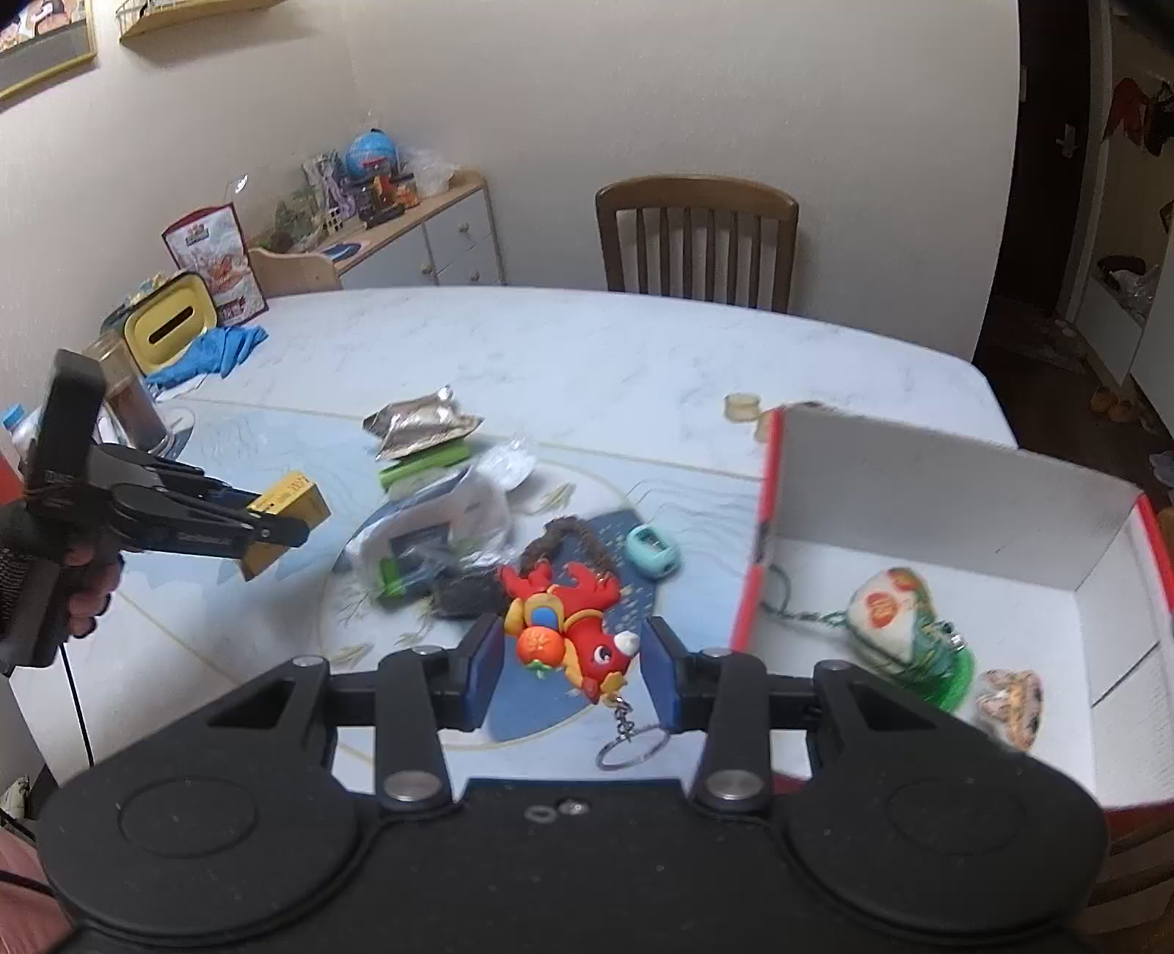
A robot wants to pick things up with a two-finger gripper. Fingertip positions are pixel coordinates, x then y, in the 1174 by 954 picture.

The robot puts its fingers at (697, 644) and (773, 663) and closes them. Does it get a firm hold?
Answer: Yes

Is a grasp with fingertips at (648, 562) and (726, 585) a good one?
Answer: No

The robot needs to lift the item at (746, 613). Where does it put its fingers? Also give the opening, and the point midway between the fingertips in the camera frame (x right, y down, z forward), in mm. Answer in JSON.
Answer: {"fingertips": [[711, 629], [771, 643]], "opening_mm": 29, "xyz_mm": [75, 61, 236]}

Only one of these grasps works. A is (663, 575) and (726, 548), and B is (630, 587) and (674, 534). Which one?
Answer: B

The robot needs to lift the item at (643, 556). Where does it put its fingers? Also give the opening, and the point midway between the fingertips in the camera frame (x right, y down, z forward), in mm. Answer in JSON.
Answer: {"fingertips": [[619, 572], [683, 546]], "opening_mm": 49, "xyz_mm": [50, 38, 364]}

